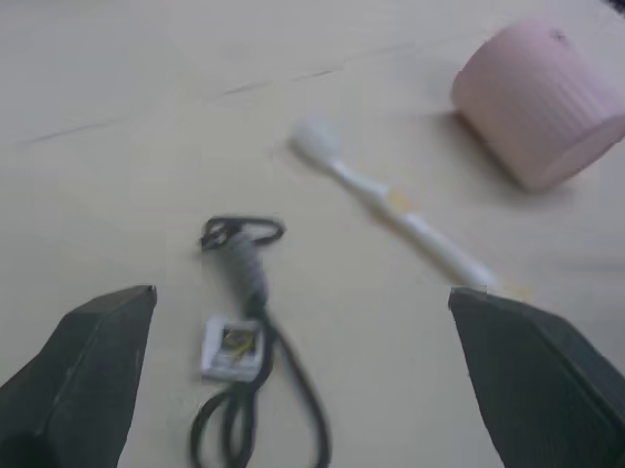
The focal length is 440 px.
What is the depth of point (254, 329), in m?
0.199
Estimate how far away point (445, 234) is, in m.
0.269
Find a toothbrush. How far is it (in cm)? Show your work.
Pixel: (313, 139)
Edges: (299, 126), (480, 288)
Span in the image = √((480 − 299)² + (288 − 126)²) = 243 px
Physical span ≈ 15.4 cm
Depth = focal length × physical span / span in the image = 440 × 15.4 / 243 = 27.9 cm
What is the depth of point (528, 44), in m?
0.285
